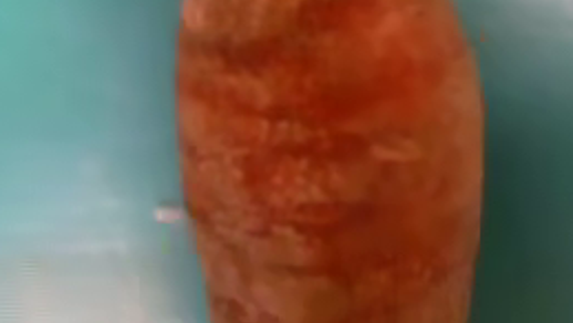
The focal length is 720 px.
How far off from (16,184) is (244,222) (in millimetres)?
38

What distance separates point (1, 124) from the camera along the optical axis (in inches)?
3.29

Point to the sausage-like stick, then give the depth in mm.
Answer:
(330, 209), 58 mm

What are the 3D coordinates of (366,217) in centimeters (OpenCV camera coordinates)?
(0.7, 0.5, 5.8)

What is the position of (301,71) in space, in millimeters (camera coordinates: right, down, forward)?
(1, -7, 56)

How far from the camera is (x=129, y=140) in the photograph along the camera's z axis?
8.3cm

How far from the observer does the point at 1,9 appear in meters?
0.079

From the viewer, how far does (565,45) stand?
0.248 ft

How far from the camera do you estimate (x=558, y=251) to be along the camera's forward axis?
83 mm

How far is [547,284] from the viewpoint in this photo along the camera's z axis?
8.5 centimetres

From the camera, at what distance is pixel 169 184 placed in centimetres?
8.4

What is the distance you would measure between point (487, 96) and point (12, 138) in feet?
0.175

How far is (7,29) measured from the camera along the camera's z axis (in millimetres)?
80
